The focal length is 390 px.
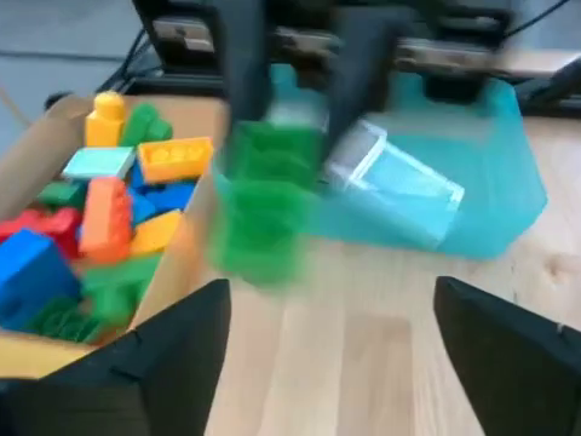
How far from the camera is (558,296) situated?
0.942 ft

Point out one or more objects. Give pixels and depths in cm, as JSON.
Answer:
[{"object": "blurred green brick", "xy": [264, 200], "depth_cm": 12.9}, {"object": "white card", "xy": [393, 182], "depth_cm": 33.0}, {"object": "teal tray", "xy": [484, 182], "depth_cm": 37.1}]

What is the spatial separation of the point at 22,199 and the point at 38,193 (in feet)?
0.06

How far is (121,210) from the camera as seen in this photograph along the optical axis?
0.30 metres

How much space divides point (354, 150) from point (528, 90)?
0.755 feet

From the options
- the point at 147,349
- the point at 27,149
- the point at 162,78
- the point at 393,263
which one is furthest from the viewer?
the point at 162,78

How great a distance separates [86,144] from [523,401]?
1.347ft

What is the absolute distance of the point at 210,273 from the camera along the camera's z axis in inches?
12.53

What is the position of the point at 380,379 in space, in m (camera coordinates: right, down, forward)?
(0.059, 0.105, 0.253)

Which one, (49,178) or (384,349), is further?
(49,178)

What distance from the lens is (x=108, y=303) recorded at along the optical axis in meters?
0.27

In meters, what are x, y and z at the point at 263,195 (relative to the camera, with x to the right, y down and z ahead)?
(-0.009, -0.007, 0.129)

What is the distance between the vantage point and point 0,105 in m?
2.15

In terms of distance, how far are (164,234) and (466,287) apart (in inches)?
10.15

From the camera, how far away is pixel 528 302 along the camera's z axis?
11.24 inches

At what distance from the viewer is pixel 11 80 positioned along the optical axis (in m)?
2.35

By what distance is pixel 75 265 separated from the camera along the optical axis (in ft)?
1.08

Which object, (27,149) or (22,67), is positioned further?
(22,67)
